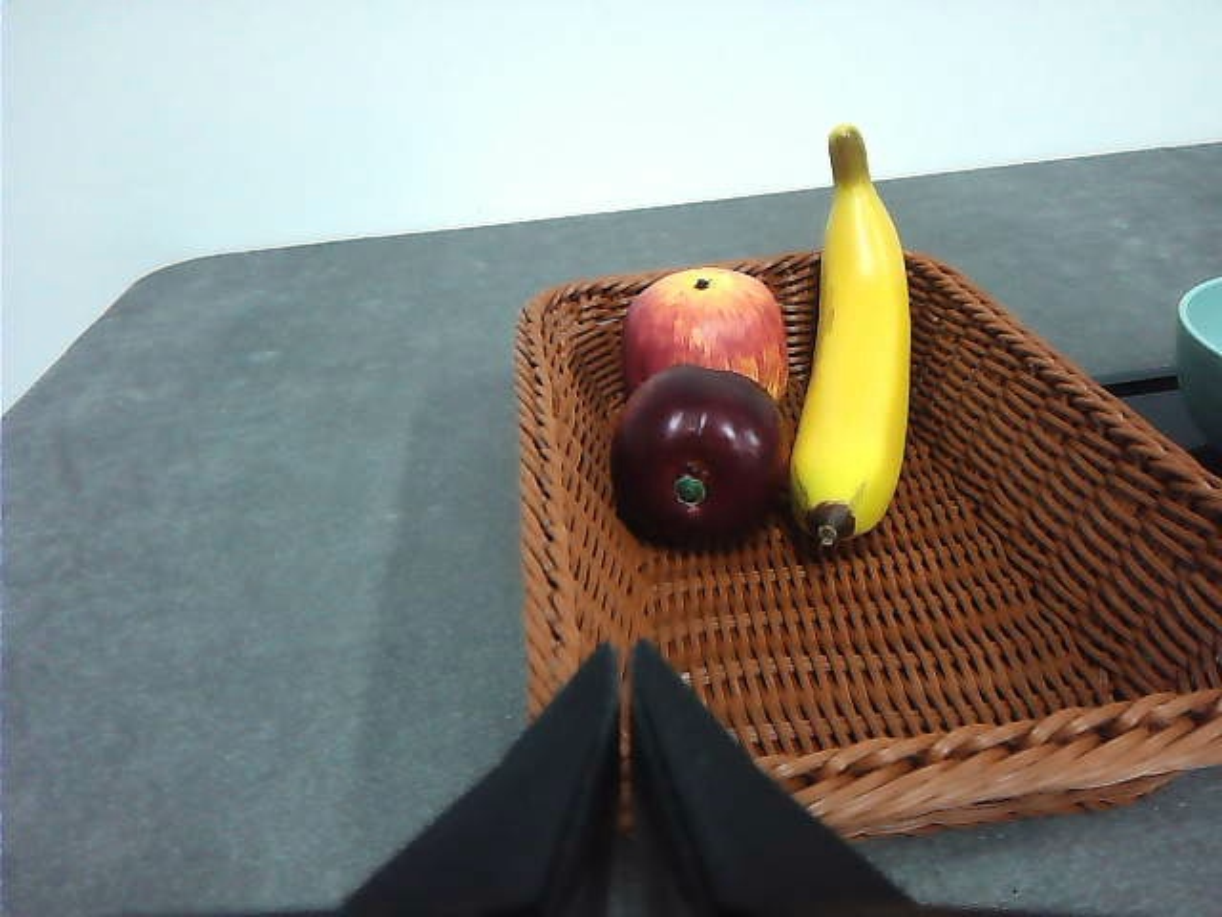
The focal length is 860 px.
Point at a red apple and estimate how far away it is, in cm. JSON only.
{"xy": [705, 325], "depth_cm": 33.5}
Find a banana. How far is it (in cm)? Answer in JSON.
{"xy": [856, 333], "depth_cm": 34.8}
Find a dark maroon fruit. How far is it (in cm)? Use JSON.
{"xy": [694, 455], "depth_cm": 28.8}
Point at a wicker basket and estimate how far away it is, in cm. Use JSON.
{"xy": [1070, 480], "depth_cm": 28.5}
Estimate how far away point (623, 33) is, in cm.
62.7
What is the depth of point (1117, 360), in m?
0.423
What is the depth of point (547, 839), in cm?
7.5
